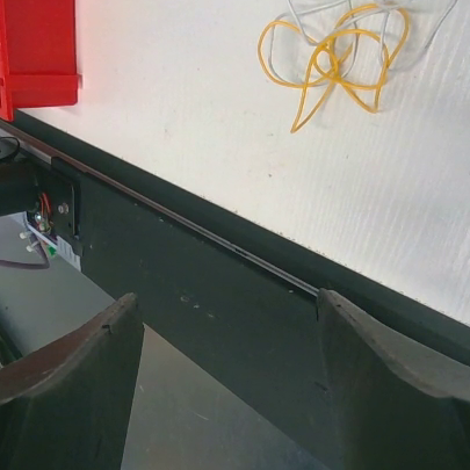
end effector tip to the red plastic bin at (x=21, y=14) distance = 37.9 centimetres
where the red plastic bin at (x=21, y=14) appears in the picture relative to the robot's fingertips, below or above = above
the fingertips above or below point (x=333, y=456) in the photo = above
